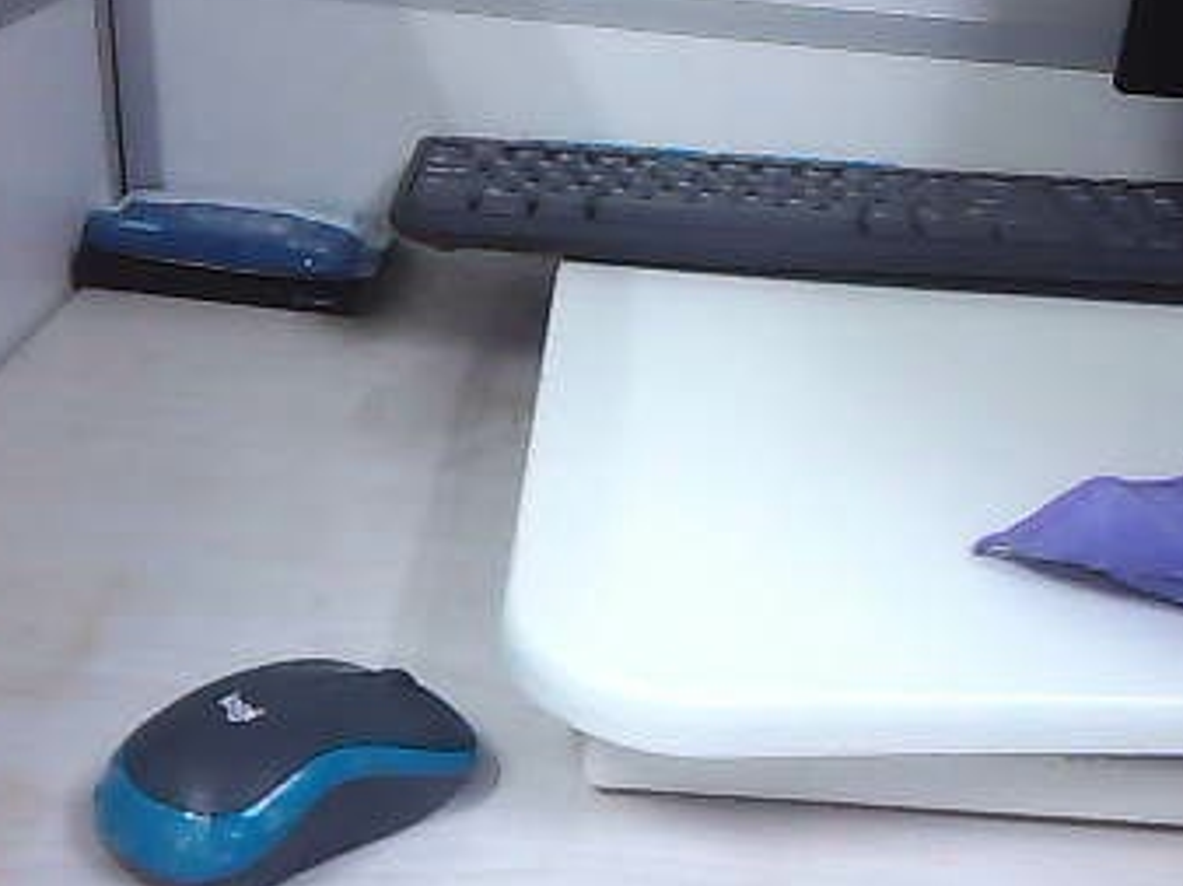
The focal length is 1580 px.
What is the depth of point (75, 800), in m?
0.401
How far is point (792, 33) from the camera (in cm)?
78.0
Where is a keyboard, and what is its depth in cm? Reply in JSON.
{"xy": [736, 215], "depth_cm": 67.8}
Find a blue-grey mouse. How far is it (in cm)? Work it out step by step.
Location: (285, 761)
Edges: (107, 843), (440, 697)
Span in pixels = sqrt((440 - 107)**2 + (843 - 697)**2) = 364 px
Real span ~ 8.8 cm
Distance from the camera = focal length * real span / span in pixels = 1580 * 8.8 / 364 = 38.2 cm
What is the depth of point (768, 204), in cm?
70.0
